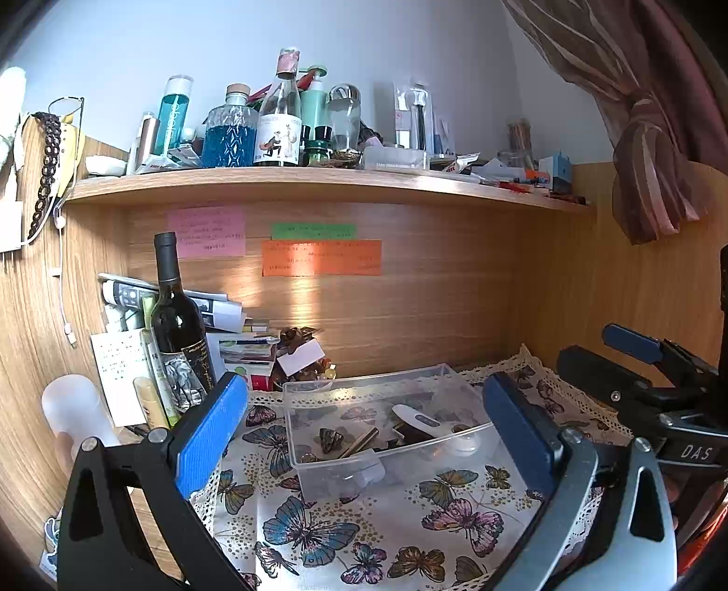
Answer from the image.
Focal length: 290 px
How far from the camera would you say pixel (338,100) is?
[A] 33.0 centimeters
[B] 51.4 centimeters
A
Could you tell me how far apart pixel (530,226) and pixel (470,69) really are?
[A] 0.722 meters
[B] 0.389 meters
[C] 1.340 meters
B
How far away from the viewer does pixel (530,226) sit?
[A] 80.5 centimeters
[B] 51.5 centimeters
B
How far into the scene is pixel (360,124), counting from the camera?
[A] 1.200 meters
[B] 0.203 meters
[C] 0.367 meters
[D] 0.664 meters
C
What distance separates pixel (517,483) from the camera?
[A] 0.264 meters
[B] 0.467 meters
A
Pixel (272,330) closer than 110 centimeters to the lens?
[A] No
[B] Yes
B
